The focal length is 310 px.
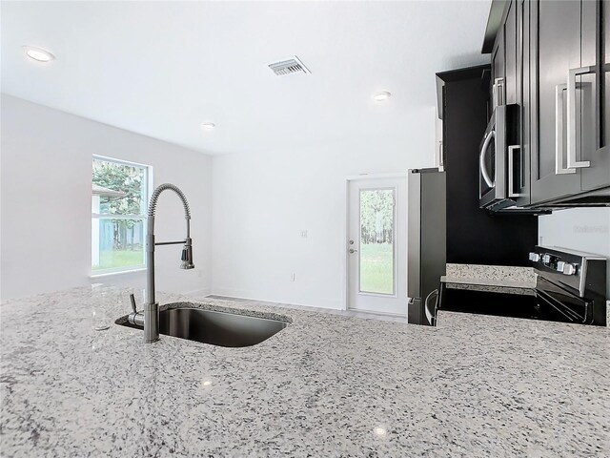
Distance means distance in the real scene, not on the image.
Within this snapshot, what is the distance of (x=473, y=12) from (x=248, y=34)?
1.38 meters

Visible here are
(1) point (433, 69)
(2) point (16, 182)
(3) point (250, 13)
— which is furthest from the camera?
(2) point (16, 182)

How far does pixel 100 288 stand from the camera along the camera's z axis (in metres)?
1.77

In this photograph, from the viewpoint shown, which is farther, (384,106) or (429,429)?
(384,106)

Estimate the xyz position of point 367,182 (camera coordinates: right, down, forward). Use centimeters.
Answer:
(90, -66, 447)

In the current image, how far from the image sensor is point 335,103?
324cm

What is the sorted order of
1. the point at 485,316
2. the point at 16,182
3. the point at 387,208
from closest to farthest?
the point at 485,316 < the point at 16,182 < the point at 387,208

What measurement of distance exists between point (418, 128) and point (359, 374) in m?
3.88

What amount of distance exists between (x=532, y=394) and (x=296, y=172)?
450 centimetres

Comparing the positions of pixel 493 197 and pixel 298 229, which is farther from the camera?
pixel 298 229

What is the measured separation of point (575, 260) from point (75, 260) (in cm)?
438

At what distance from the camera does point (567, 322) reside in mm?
1155

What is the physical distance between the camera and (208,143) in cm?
480

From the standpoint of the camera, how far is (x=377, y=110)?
11.3 feet

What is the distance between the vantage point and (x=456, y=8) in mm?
1801

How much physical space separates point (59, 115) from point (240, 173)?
100 inches

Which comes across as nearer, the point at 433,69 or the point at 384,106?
the point at 433,69

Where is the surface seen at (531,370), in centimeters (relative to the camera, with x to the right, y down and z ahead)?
(55, 34, 75)

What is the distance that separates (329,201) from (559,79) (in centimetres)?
390

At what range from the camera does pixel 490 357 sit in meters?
0.83

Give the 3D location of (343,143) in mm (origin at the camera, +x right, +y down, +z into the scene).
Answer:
(567, -1252, 4574)

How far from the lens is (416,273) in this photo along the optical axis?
2.32 meters

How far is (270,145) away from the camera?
4.91 metres
